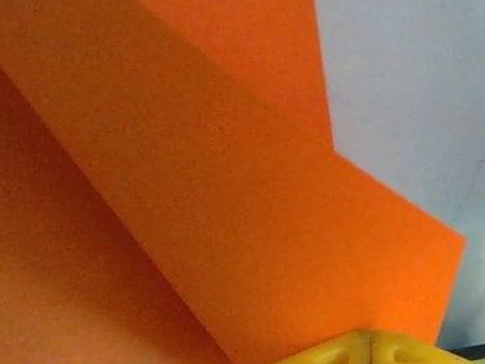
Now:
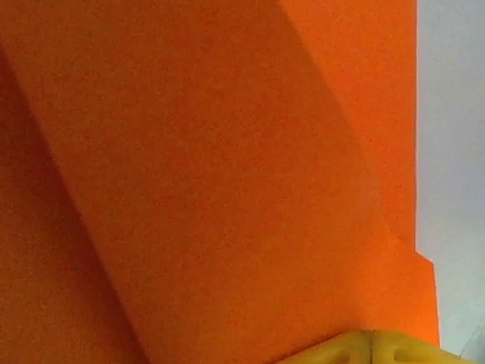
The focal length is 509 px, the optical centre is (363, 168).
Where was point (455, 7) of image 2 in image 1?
[399, 1]
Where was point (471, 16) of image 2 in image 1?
[413, 10]
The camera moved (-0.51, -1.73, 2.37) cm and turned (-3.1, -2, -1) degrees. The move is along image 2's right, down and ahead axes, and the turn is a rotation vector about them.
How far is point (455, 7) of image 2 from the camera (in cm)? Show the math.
Same point in image 1: (399, 1)
Lens distortion: small
Corrected for the turn = (399, 1) rotated by (3.1, 2, 1) degrees = (421, -30)
Parallax in y = -30 - 7 = -37 px
Pixels from centre = -30 - 168 = -198 px
Depth = (focal length * move down - pixels from centre * move ahead) / parallax = (509 * (-1.73) - (-198) * 2.37) / (-37) = (-880.57 - (-469.26)) / (-37) = -411.31 / (-37) = 11.1 cm
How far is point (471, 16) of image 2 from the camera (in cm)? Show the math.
Same point in image 1: (413, 10)
Lens distortion: small
Corrected for the turn = (413, 10) rotated by (3.1, 2, 1) degrees = (435, -20)
Parallax in x = 435 - 471 = -36 px
Pixels from centre = 435 - 363 = 72 px
Depth = (focal length * move right - pixels from centre * move ahead) / parallax = (509 * (-0.51) - 72 * 2.37) / (-36) = (-259.59 - 170.64) / (-36) = -430.23 / (-36) = 12.0 cm
